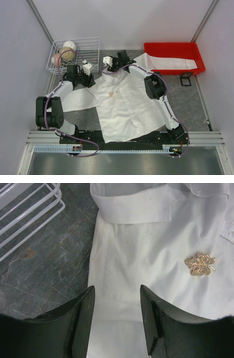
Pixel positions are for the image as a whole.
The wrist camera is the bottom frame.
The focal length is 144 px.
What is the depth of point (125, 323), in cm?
22.8
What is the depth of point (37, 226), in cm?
22.0
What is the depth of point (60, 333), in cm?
6.2
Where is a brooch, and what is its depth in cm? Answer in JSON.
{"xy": [200, 264], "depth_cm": 23.6}
